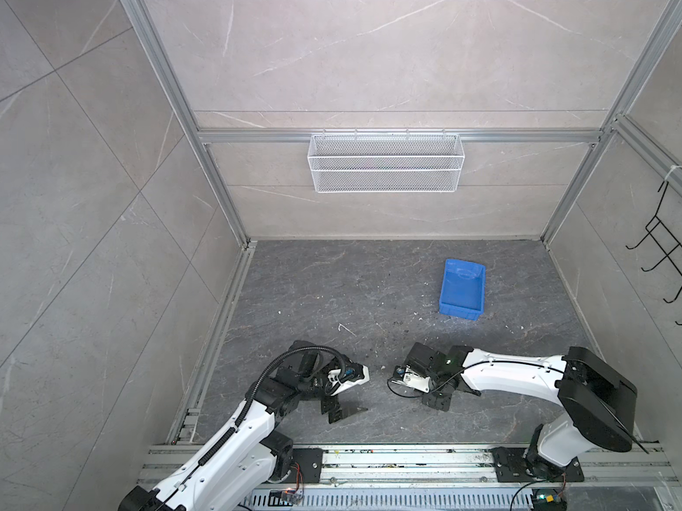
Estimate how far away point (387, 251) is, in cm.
120.1
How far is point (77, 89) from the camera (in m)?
0.587
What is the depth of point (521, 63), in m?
0.808
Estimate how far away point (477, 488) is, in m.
0.730
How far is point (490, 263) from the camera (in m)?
1.165
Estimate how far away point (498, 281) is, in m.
1.112
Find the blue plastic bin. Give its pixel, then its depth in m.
(461, 289), 1.086 m
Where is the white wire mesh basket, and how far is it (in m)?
(335, 168), 0.959 m
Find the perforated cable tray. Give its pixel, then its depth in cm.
(579, 499), 71.0 cm
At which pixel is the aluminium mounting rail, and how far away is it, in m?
(385, 467), 0.761 m
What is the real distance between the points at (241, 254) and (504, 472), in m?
1.114
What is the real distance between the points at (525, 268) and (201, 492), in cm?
109.4
